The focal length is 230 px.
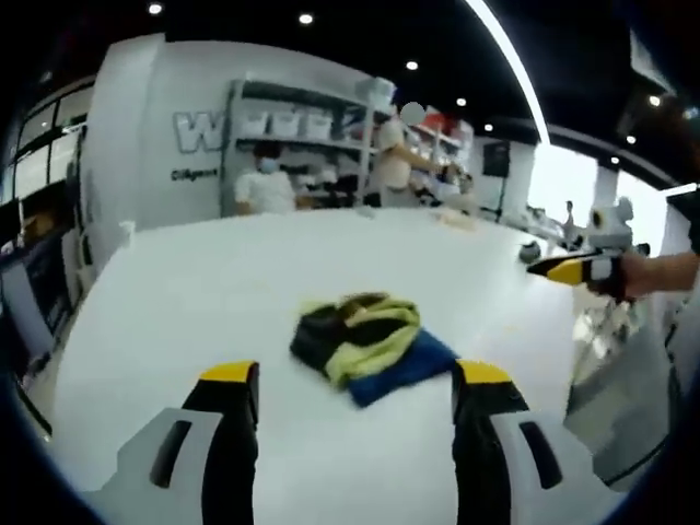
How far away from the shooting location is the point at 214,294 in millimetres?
419

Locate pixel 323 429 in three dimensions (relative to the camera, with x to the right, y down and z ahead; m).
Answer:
(-0.038, 0.194, 0.223)

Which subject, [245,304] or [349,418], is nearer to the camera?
[349,418]

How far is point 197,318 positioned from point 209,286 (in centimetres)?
12.8

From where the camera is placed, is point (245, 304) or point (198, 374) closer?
point (198, 374)

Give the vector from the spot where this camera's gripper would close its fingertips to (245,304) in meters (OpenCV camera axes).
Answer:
(-0.217, 0.029, 0.300)

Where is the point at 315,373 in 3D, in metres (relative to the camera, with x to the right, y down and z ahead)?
(-0.059, 0.160, 0.313)

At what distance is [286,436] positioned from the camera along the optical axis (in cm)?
19.9

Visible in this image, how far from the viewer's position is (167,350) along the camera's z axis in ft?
0.786

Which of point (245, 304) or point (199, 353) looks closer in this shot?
point (199, 353)

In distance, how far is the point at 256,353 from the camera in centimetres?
31.2

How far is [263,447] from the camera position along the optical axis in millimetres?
175

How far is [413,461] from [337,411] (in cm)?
11.8

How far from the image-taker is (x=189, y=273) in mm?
454

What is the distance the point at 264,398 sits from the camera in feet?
0.789

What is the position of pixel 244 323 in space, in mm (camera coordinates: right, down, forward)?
(-197, 104, 371)

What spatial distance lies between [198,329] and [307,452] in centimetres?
25.8

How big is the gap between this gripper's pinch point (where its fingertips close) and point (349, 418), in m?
0.190

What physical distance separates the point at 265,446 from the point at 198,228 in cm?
87.3

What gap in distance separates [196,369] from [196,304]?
0.554 ft

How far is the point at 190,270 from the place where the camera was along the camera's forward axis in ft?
1.536

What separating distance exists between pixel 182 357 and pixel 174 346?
0.091 ft

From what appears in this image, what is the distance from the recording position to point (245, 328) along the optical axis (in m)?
0.359
